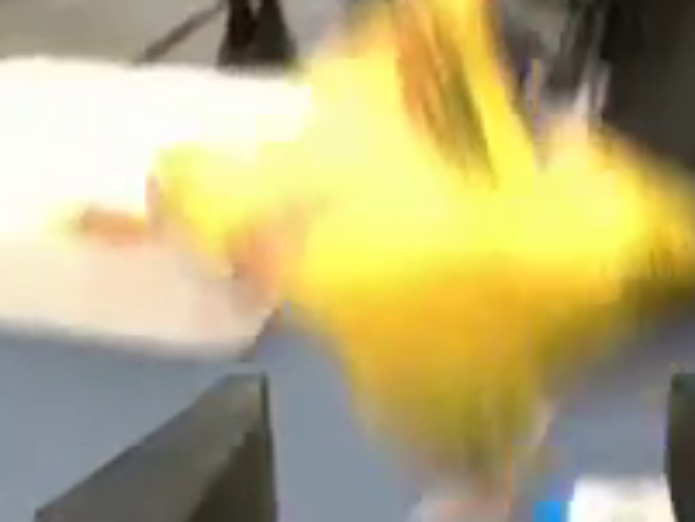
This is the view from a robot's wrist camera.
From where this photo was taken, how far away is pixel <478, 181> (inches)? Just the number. 5.5
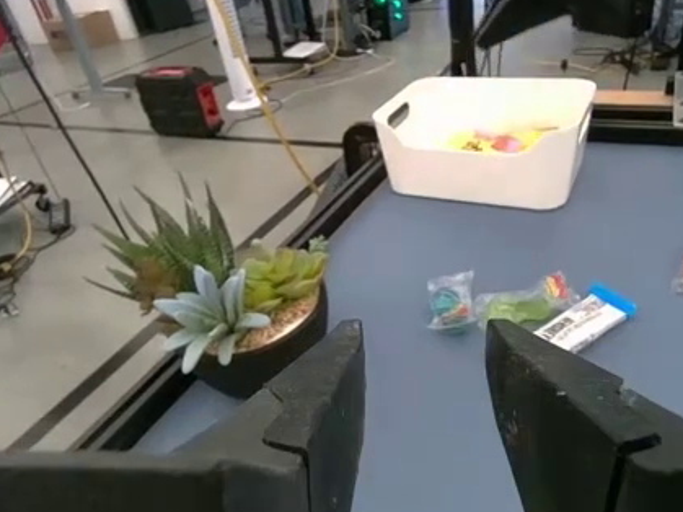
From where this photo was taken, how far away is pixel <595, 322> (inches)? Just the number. 12.9
